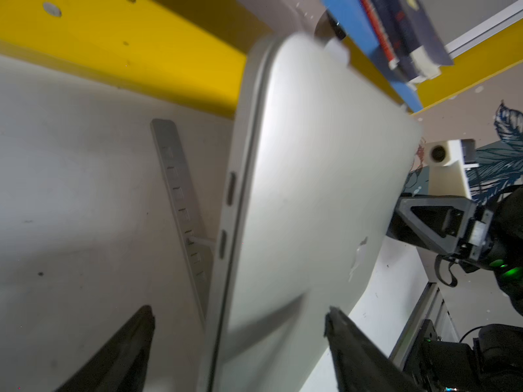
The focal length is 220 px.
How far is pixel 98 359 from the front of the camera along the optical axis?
6.3 centimetres

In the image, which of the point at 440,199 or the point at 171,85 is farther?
the point at 440,199

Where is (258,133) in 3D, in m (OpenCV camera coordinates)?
(-0.001, -0.013, 0.049)

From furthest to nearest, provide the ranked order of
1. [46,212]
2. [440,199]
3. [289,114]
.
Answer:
[440,199] > [46,212] > [289,114]

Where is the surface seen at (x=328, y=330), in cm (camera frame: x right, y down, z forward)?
(2.8, 5.4, 9.8)

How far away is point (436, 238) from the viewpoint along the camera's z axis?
0.283 metres

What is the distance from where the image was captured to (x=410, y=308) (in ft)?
1.565

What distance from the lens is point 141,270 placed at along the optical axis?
141 mm

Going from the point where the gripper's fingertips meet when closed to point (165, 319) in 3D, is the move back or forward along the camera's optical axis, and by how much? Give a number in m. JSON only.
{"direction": "forward", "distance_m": 0.047}

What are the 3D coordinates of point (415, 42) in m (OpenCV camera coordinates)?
(0.135, -0.127, 0.206)

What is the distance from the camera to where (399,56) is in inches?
8.53

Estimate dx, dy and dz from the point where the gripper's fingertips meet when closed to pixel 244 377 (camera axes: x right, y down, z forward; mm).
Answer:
(2, 18, -9)

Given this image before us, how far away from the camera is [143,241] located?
5.80 inches

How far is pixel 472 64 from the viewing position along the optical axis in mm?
348

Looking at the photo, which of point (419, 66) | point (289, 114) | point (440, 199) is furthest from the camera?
point (440, 199)

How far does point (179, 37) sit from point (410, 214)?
0.320 metres

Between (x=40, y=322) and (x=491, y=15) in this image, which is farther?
(x=491, y=15)

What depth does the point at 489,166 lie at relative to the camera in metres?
0.615

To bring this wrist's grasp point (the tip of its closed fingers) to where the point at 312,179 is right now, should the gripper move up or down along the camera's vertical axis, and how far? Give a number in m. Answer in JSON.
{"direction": "up", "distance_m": 0.054}

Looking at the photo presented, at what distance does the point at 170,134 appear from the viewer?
0.186 metres

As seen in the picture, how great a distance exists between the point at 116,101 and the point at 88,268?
0.117 metres

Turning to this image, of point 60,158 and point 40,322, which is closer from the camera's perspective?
point 40,322

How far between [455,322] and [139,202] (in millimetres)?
867

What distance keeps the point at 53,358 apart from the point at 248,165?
14.0 cm

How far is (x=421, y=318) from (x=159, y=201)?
22.59 inches

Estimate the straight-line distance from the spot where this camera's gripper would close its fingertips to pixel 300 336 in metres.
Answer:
0.051

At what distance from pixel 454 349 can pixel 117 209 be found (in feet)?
1.780
